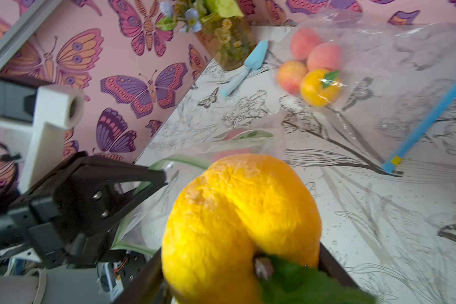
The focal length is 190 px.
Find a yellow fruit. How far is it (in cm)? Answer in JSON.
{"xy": [245, 210], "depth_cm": 7.0}
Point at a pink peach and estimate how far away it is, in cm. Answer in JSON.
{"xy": [325, 55], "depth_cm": 38.3}
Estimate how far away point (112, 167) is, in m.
0.195
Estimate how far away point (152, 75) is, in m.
0.689
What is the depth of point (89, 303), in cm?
49.3
